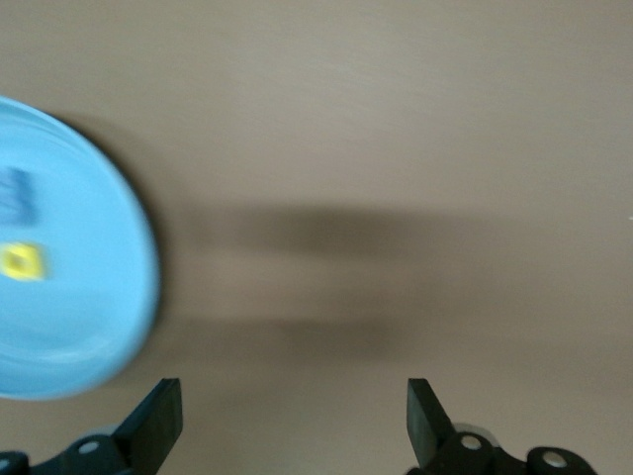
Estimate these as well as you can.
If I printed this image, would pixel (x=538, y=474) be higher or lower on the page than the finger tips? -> In the image, pixel (x=538, y=474) appears lower than the finger tips.
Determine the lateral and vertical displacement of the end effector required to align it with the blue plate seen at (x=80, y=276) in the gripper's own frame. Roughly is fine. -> The move is 15 cm to the left and 3 cm up.
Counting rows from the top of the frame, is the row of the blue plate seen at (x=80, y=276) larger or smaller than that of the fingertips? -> The row number is smaller for the blue plate seen at (x=80, y=276).
